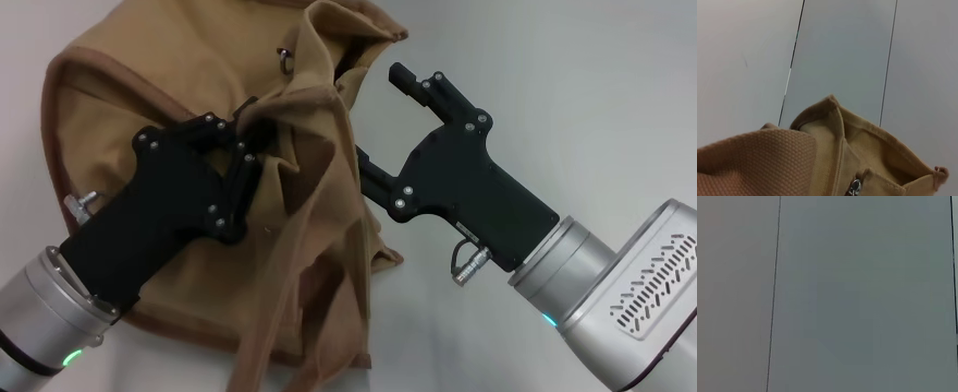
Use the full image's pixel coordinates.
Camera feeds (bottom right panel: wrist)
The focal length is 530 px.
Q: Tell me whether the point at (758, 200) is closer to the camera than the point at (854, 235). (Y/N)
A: Y
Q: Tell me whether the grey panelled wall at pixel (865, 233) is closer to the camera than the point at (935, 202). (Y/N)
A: Y
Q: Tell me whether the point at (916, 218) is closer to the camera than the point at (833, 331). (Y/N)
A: N
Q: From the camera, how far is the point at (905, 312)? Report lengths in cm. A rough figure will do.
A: ~76 cm
